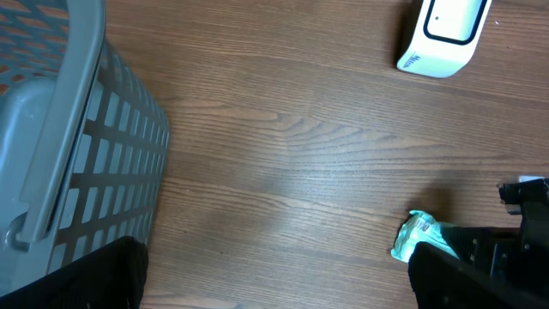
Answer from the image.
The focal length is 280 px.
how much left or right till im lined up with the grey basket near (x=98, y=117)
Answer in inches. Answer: left by 4.8 inches
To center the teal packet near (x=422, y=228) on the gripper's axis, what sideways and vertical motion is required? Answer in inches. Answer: right by 8.2 inches, then down by 7.7 inches
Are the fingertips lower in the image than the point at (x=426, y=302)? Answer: no
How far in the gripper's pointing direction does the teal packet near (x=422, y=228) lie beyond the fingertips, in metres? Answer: about 0.238 metres
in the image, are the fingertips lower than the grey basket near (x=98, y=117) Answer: yes
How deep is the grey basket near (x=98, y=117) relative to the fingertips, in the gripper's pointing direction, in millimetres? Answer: about 110 millimetres
